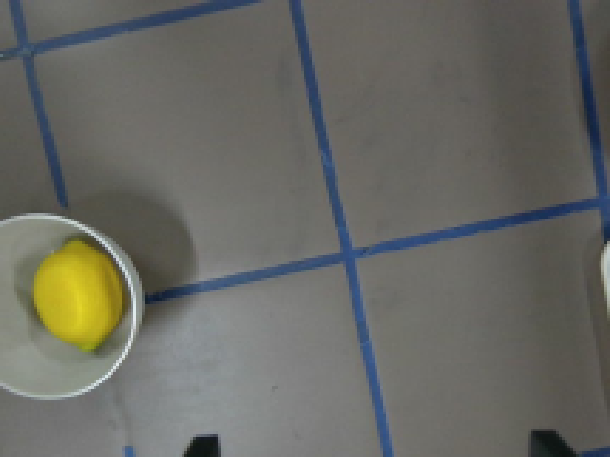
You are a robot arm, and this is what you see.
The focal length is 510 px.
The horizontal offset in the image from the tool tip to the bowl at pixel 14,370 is 28.4 cm to the left.
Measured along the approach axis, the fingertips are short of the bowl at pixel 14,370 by 26.2 cm.
